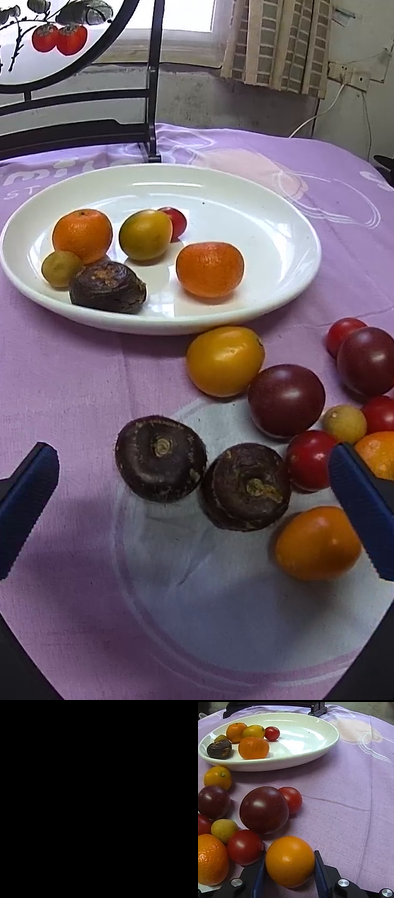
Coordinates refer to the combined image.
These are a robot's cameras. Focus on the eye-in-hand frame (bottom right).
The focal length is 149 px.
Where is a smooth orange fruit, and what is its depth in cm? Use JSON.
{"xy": [290, 861], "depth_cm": 9.4}
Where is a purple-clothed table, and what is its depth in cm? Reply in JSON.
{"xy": [374, 809], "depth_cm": 15.9}
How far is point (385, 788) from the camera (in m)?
0.18
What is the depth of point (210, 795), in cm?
13.3
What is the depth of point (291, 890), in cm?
11.1
